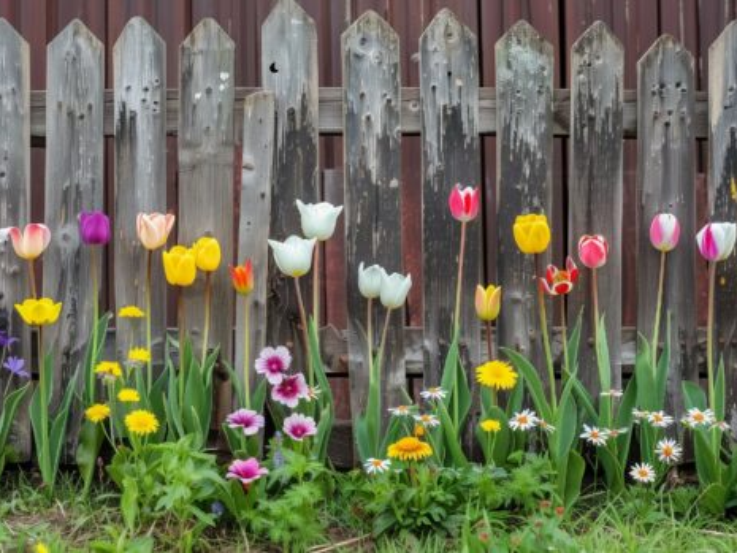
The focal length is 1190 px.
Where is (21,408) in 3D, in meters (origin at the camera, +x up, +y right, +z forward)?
(-0.41, -1.07, 3.70)

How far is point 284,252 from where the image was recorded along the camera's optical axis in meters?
3.49

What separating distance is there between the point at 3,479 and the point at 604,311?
6.35 ft

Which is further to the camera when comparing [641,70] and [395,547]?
[641,70]

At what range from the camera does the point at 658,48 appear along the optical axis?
3.72 metres

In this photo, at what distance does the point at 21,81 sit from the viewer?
3749 mm

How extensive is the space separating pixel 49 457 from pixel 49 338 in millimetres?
382

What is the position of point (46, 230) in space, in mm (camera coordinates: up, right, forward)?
(135, -947, 3528)

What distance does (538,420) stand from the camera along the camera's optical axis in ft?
11.1

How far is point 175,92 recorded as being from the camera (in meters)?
3.79

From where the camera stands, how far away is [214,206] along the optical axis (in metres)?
3.73

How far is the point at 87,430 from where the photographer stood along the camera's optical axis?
3536mm

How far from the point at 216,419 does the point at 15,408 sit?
60 centimetres

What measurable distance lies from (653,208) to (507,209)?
0.47 metres

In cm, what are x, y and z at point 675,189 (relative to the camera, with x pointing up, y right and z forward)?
(28, 97, 373)

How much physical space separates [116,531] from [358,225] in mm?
1193

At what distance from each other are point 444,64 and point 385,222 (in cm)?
53

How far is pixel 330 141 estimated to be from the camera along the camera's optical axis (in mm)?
5230

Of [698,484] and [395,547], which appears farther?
[698,484]

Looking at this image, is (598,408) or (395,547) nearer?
(395,547)

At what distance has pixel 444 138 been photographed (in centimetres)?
370
